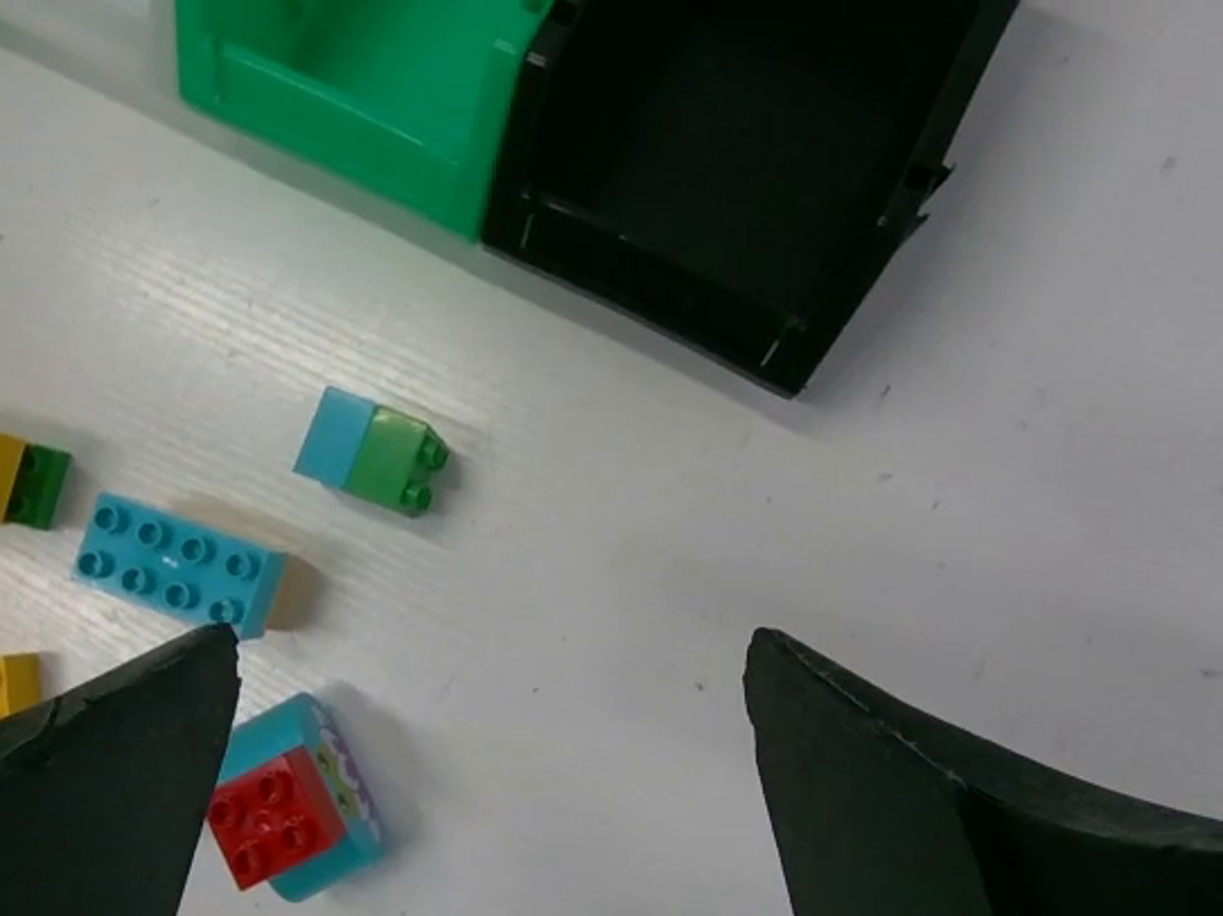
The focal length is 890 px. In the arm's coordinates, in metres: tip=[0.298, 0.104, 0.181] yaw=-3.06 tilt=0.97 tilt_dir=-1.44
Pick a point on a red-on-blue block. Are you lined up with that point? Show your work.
Red-on-blue block: pixel (289, 797)
Where the gripper would land if it went straight down: (549, 632)
Gap right in the picture ≈ -0.076 m
Gap up in the picture ≈ -0.049 m
Picture right, in the arm's axes = (cos(yaw), sin(yaw)) = (cos(-3.06), sin(-3.06)) = (-0.997, -0.082)
Picture up, in the arm's axes = (-sin(yaw), cos(yaw)) = (0.082, -0.997)
Move = gap right * picture right + gap up * picture up = -0.076 * (-0.997, -0.082) + (-0.049) * (0.082, -0.997) = (0.072, 0.055) m
New position = tip + move = (0.298, 0.104) + (0.072, 0.055) = (0.370, 0.159) m
Length of the move = sqrt(0.072^2 + 0.055^2) = 0.091 m
Lined up (within 0.02 m)? 0.091 >= 0.02, so no
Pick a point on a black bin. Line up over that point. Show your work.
Black bin: pixel (738, 159)
Where the gripper would land if it went straight down: (549, 632)
Gap right in the picture ≈ 0.071 m
Gap up in the picture ≈ 0.175 m
Picture right, in the arm's axes = (cos(yaw), sin(yaw)) = (cos(-3.06), sin(-3.06)) = (-0.997, -0.082)
Picture up, in the arm's axes = (-sin(yaw), cos(yaw)) = (0.082, -0.997)
Move = gap right * picture right + gap up * picture up = 0.071 * (-0.997, -0.082) + 0.175 * (0.082, -0.997) = (-0.056, -0.180) m
New position = tip + move = (0.298, 0.104) + (-0.056, -0.180) = (0.242, -0.076) m
Length of the move = sqrt((-0.056)^2 + (-0.180)^2) = 0.189 m
Already lined up (within 0.02 m)? 0.189 >= 0.02, so no
